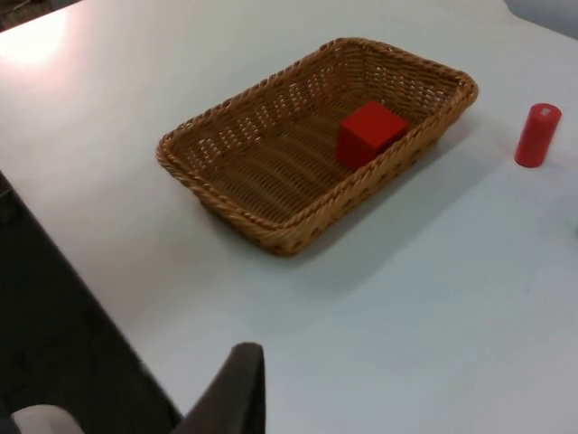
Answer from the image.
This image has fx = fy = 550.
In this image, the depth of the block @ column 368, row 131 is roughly 51.5cm.
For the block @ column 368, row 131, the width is 6.8cm.
